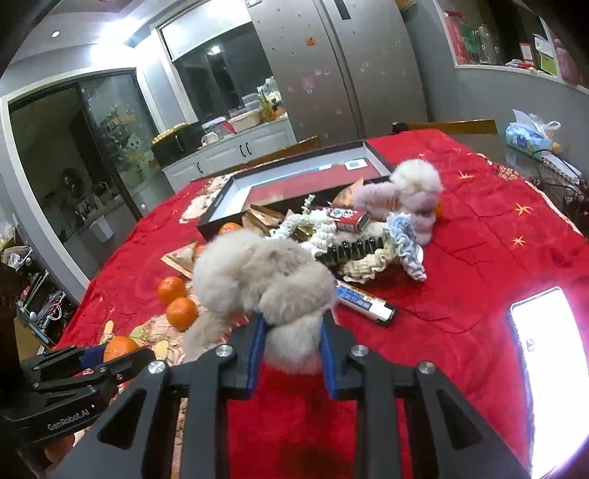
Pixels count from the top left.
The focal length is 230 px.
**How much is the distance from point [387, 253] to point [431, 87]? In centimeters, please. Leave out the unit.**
149.1

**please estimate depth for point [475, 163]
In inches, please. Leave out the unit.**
10.9

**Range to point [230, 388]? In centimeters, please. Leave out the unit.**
6.4

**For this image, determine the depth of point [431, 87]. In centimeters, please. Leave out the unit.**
93.1

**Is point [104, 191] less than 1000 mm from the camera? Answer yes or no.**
no

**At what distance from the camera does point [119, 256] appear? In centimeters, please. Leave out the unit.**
47.4

